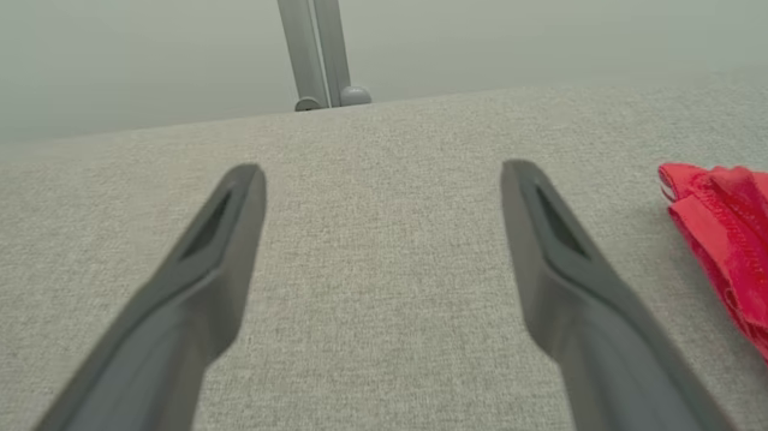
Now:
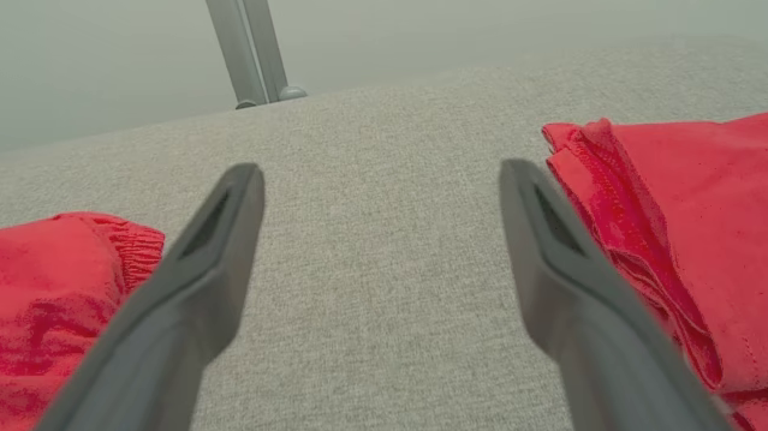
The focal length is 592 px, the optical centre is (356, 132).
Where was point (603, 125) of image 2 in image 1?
[742, 174]
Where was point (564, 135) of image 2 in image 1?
[686, 178]
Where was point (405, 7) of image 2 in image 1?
[481, 14]
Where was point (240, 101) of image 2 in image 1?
[301, 98]
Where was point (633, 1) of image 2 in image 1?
[728, 23]
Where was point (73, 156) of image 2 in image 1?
[140, 151]
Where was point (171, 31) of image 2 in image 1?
[237, 23]
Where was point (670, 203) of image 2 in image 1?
out of view
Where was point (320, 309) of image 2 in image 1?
[406, 352]
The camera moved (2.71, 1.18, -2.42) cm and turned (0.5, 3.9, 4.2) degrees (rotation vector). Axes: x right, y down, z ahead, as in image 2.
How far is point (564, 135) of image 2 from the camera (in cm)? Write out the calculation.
Same point in image 1: (686, 178)
Lens distortion: small
Corrected for the turn = (686, 178) rotated by (-0.5, -3.9, -4.2) degrees = (638, 159)
Disparity in x = 638 - 564 = 74 px
Pixels from centre = 638 - 356 = 282 px
Depth = (focal length * move right - pixels from centre * move ahead) / disparity = (592 * 2.71 - 282 * (-2.42)) / 74 = (1604.32 - (-682.44)) / 74 = 2286.76 / 74 = 30.9 cm
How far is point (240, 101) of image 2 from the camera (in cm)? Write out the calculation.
Same point in image 1: (301, 98)
Lens distortion: small
Corrected for the turn = (301, 98) rotated by (-0.5, -3.9, -4.2) degrees = (258, 109)
Disparity in x = 258 - 240 = 18 px
Pixels from centre = 258 - 356 = -98 px
Depth = (focal length * move right - pixels from centre * move ahead) / disparity = (592 * 2.71 - (-98) * (-2.42)) / 18 = (1604.32 - 237.16) / 18 = 1367.16 / 18 = 76.0 cm
